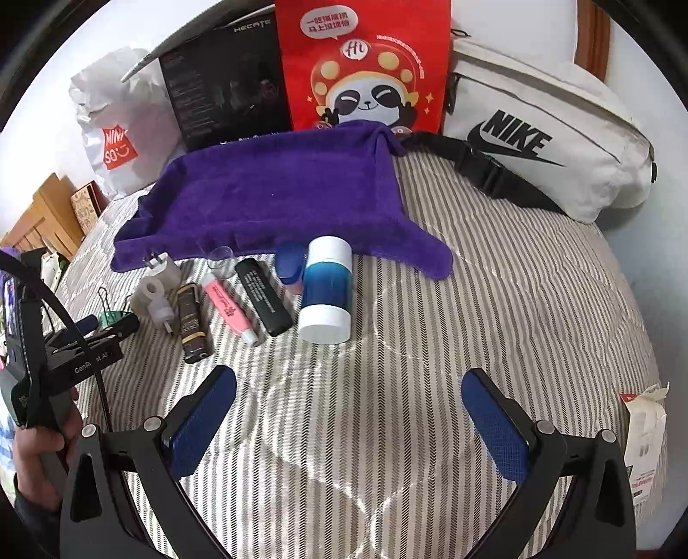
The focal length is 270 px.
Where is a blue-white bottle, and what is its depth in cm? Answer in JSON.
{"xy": [328, 288], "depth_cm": 17.8}
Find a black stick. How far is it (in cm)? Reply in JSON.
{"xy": [265, 297], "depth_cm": 20.1}
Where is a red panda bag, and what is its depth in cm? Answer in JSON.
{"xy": [366, 65], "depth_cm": 25.7}
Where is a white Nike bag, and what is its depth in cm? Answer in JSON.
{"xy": [546, 133], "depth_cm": 21.3}
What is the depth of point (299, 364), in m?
0.181
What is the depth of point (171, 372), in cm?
17.7
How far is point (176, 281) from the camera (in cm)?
22.6
